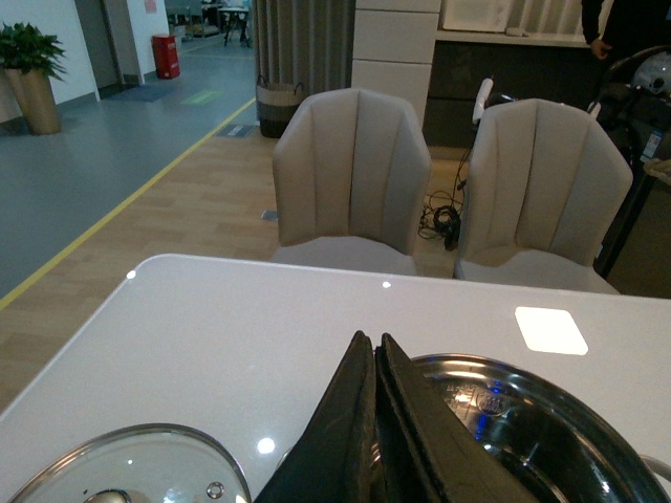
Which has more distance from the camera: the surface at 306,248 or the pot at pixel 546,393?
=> The surface at 306,248
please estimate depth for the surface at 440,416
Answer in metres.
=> 0.072 metres
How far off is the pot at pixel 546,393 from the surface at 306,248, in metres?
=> 1.075 metres
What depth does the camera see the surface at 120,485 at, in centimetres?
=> 41.0 centimetres
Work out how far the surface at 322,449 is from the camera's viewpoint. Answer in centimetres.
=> 6.4 centimetres
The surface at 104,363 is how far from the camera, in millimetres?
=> 552 millimetres
